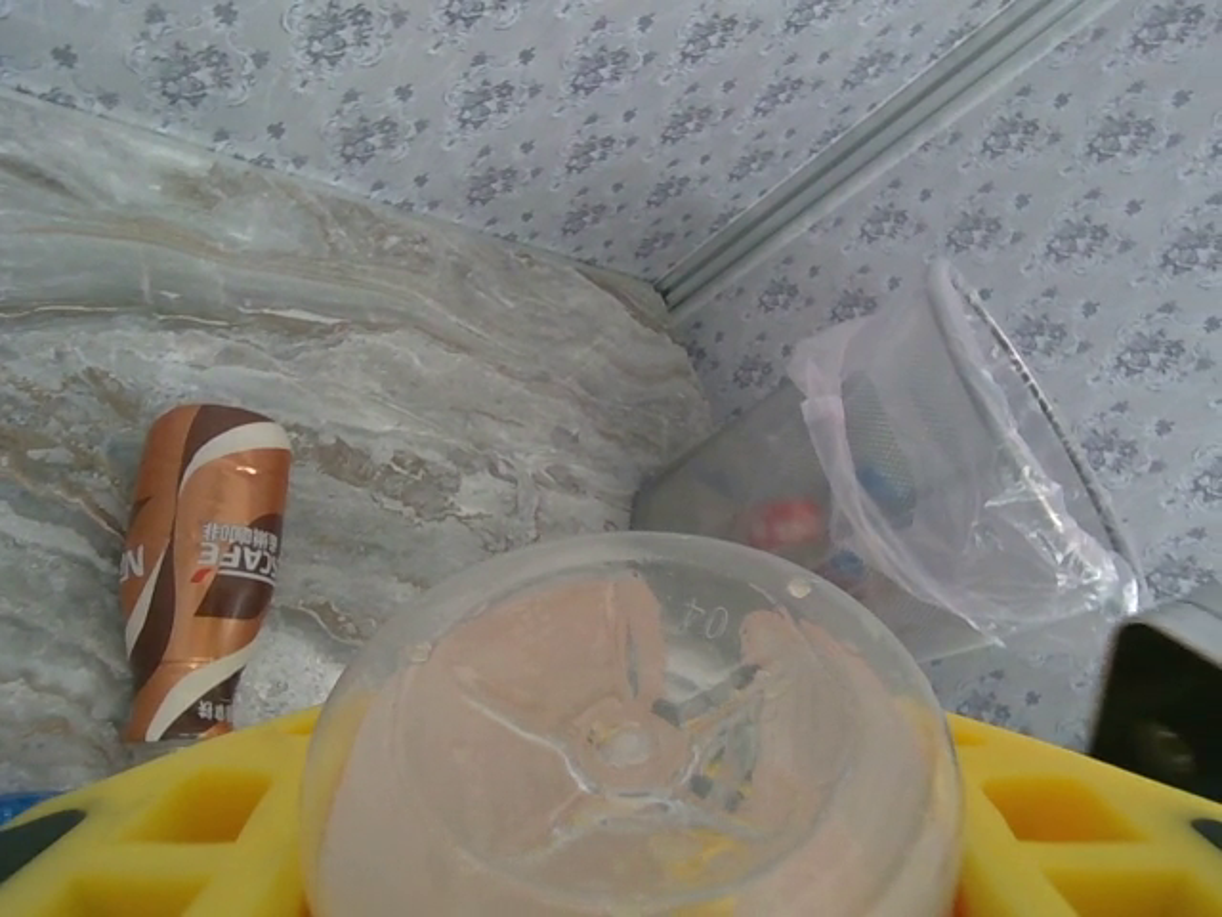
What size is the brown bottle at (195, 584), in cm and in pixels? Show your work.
Physical size ≈ 13.3 cm
Opposite edges: (174, 739), (221, 408)
Apparent size = √((221 - 174)² + (739 - 408)²) = 334 px
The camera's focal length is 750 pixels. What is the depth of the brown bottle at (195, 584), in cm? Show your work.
Distance from the camera = focal length · physical size / apparent size = 750 · 13.3 / 334 = 29.9 cm
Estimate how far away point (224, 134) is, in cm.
47.5
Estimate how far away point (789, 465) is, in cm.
51.0
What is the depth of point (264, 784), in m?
0.068
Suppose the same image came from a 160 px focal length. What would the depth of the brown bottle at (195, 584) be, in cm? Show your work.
Distance from the camera = focal length · physical size / apparent size = 160 · 13.3 / 334 = 6.4 cm
